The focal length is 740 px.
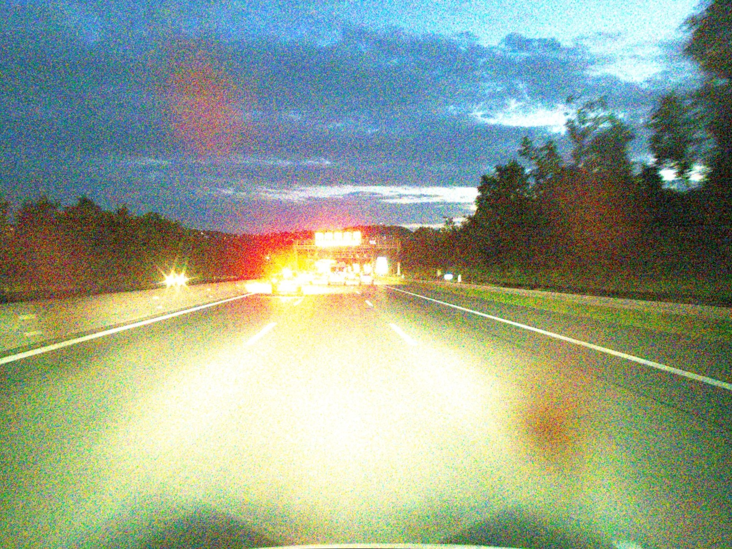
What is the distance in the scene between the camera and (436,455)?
6236mm

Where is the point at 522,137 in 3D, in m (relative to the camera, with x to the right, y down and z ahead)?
(12.27, -10.28, 58.09)

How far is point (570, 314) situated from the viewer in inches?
1071

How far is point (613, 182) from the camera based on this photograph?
38.6 m

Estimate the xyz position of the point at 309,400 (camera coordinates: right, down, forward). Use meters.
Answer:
(-0.67, 1.41, 8.66)

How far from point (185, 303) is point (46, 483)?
24.2m

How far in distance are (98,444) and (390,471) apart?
2.61 meters

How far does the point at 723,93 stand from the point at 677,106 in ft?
30.8

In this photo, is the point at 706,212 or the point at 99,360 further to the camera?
the point at 706,212

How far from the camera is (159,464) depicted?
5790 millimetres

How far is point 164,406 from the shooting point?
27.2 ft

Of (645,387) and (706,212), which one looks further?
(706,212)

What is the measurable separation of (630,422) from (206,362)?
22.9ft

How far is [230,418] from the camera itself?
7.65m

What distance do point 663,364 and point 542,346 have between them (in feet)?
10.2

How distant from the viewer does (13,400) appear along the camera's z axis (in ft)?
27.9

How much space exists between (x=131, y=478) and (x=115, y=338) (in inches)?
437

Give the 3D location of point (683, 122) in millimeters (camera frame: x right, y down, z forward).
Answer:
(15919, -7248, 37149)

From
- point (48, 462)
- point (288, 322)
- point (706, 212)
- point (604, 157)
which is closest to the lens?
point (48, 462)

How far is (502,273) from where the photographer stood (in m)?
63.8

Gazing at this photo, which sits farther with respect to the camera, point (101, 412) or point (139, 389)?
point (139, 389)

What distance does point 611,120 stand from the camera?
139 ft

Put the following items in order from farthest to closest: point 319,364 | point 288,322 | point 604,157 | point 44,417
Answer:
point 604,157 → point 288,322 → point 319,364 → point 44,417
